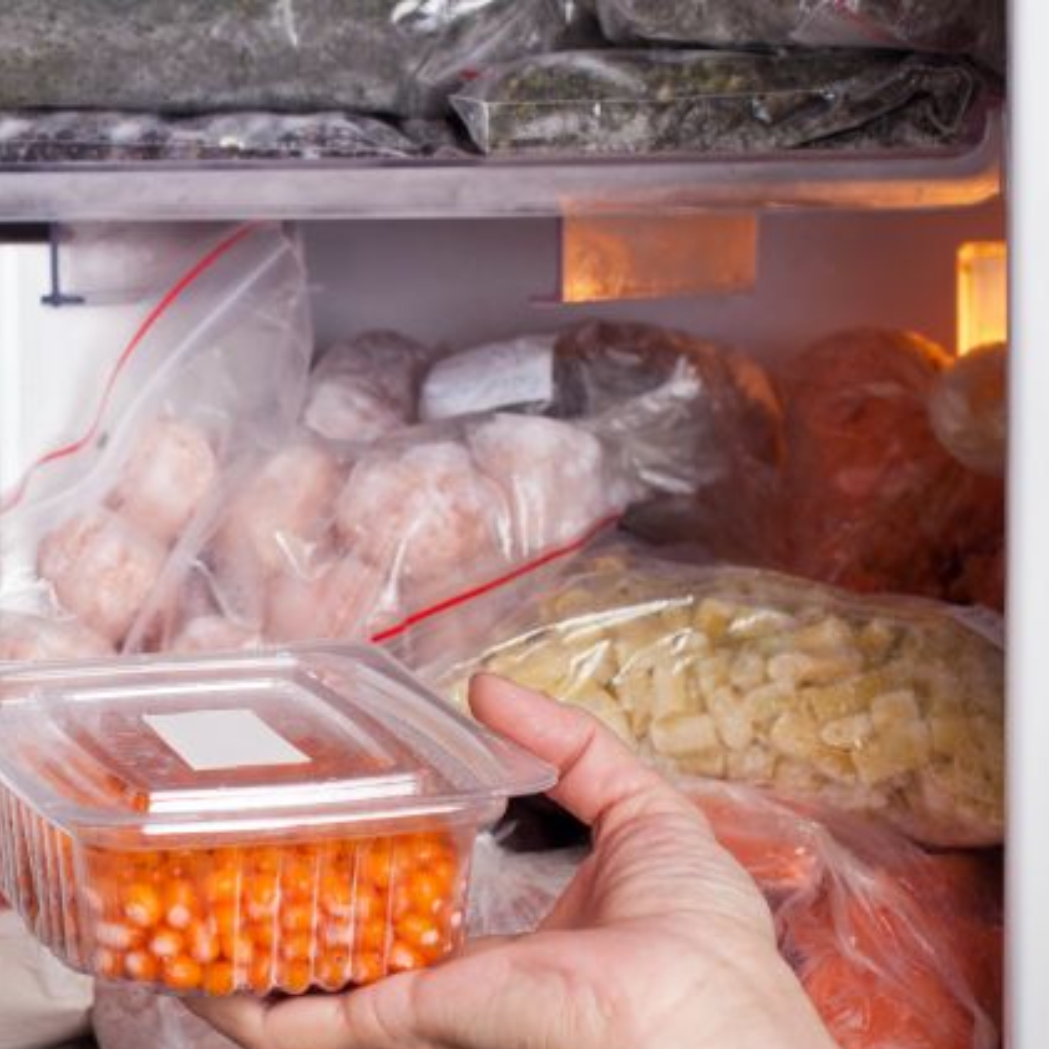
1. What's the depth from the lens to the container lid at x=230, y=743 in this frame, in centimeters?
About 99.7cm.
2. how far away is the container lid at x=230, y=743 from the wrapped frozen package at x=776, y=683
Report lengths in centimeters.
About 23.5cm.
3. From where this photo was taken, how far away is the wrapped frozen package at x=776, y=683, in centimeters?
About 115.5cm.
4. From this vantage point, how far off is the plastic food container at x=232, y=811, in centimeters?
About 95.5cm.
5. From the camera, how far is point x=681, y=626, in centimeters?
About 118.0cm.
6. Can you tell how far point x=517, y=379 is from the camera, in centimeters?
About 130.7cm.
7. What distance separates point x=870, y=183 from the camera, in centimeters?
About 113.7cm.
